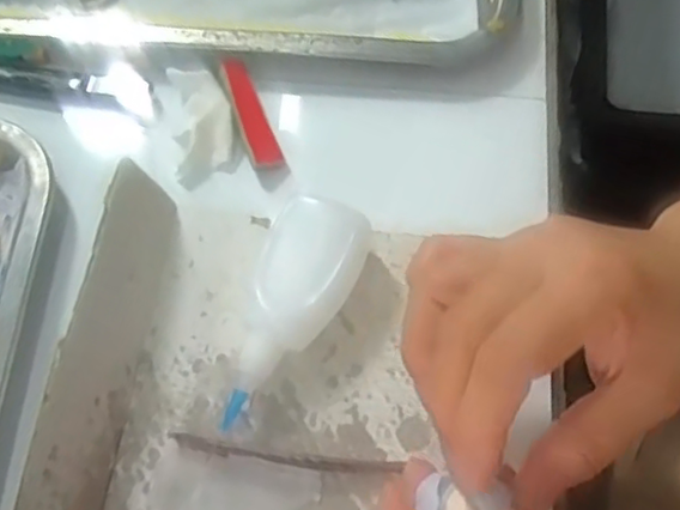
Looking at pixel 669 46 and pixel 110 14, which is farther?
pixel 669 46

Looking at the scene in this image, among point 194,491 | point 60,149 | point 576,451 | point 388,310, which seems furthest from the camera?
point 60,149

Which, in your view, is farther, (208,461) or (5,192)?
(5,192)

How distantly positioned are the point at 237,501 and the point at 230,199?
14.0 cm

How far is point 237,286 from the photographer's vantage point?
34.5cm

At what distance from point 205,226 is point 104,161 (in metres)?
0.066

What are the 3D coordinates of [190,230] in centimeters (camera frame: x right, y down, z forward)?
(-6.9, -1.1, 35.6)

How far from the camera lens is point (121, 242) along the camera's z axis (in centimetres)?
32.3

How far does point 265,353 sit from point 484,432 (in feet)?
0.371

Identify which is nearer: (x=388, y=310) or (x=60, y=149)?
(x=388, y=310)

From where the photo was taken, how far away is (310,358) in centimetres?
33.4

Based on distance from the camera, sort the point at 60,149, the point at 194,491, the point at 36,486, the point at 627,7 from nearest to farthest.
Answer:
the point at 36,486 → the point at 194,491 → the point at 60,149 → the point at 627,7

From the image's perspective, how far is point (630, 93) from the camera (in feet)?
2.689

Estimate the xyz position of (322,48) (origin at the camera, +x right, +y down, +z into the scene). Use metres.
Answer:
(-0.009, -0.102, 0.383)

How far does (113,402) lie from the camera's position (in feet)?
1.017

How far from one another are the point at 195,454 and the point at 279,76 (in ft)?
0.625

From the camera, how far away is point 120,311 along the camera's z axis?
12.54 inches

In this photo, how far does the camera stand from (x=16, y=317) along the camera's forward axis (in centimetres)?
32.7

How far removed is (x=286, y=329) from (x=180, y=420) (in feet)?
0.197

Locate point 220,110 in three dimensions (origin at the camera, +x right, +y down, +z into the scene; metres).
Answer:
(-0.058, -0.070, 0.373)

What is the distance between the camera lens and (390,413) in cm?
32.3

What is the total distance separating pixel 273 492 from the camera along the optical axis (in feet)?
1.006

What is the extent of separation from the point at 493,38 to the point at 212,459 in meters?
0.240
